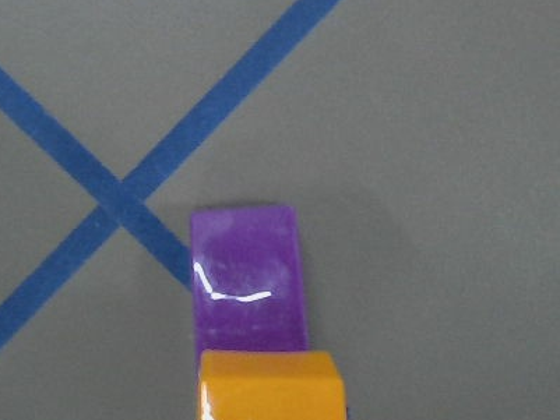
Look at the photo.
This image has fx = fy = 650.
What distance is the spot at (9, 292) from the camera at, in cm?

20.1 centimetres

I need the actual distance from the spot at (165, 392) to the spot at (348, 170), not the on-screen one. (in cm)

9.2 centimetres

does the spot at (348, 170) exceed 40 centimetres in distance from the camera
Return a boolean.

false

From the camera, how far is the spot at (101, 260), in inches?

8.0 inches

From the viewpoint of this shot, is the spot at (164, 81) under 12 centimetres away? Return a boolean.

false

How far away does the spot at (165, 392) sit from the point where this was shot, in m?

0.206 metres

